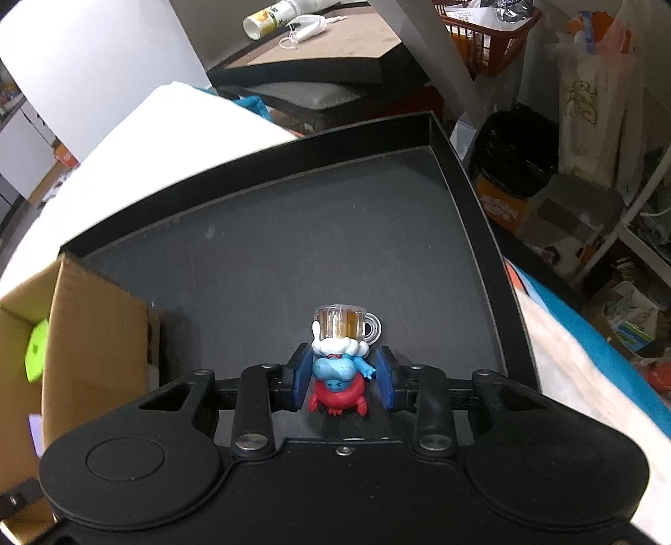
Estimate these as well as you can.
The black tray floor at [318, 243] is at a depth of 20 cm.
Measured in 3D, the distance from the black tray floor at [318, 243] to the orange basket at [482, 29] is 30 cm.
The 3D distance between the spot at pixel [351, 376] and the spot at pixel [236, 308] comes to 10 cm.
